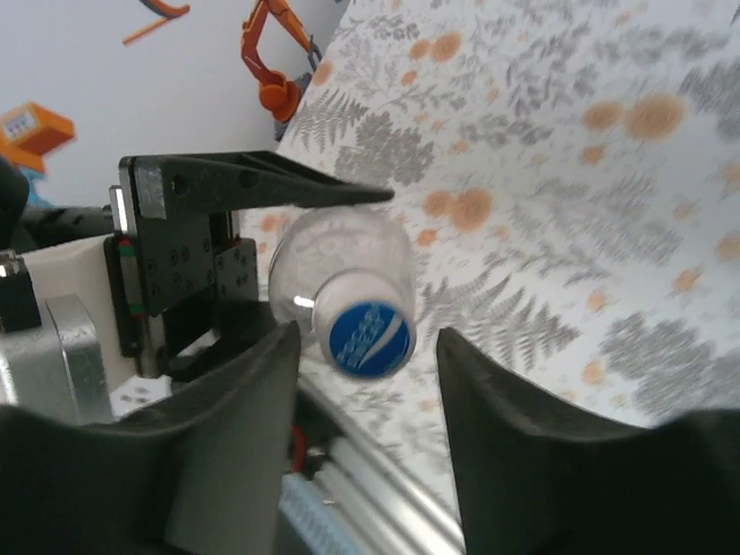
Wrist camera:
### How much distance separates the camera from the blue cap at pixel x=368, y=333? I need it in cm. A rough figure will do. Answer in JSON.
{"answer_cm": 13}

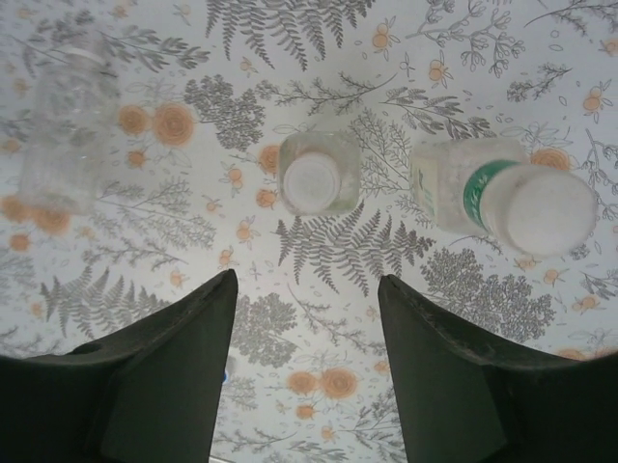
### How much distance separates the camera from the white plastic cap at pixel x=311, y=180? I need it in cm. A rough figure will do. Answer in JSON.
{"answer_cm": 21}

